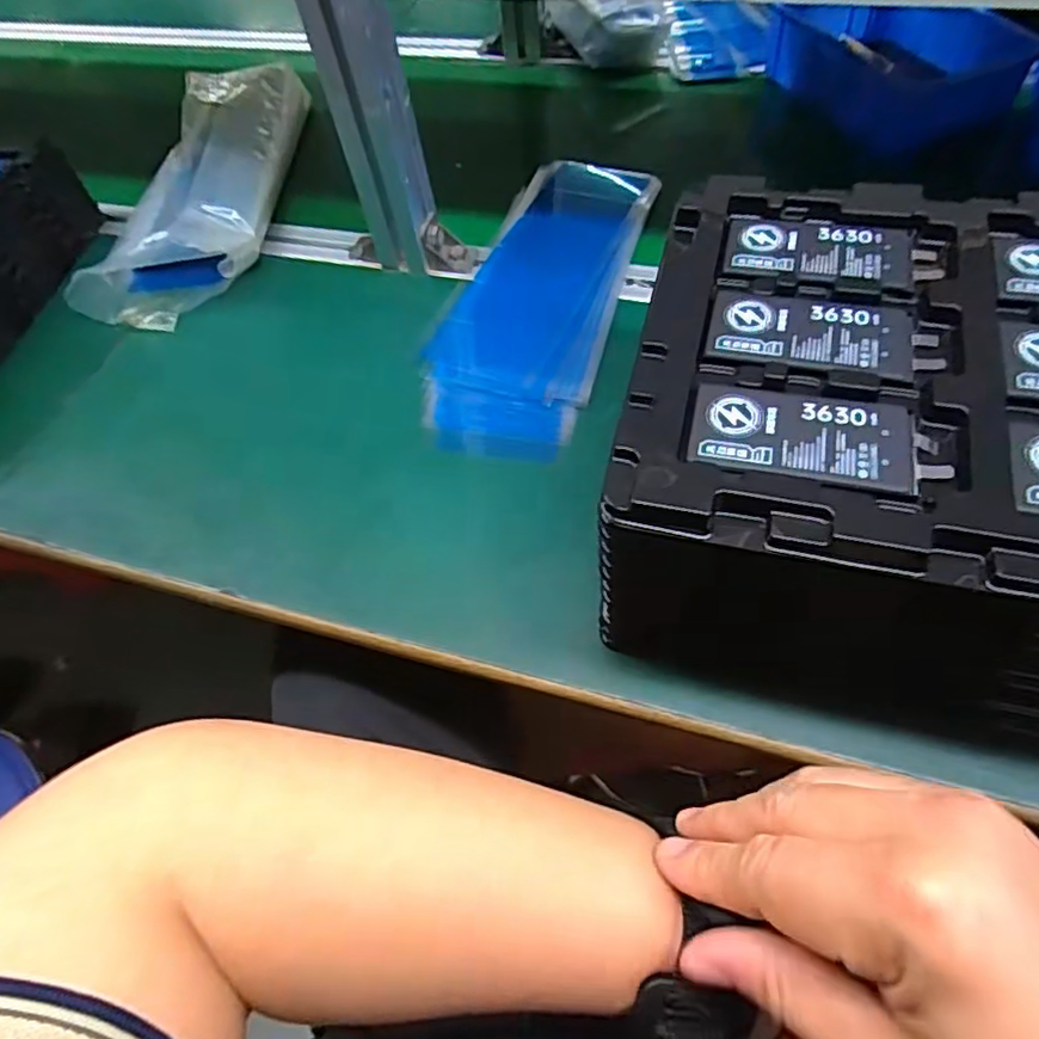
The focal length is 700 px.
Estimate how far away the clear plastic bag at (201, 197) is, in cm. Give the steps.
Opposite edges: (281, 64), (129, 327)
True size: about 26.3 cm
Size in the image = sqrt((281 - 129)^2 + (327 - 64)^2) = 304 px
Depth = focal length * true size / size in the image = 700 * 26.3 / 304 = 60.6 cm
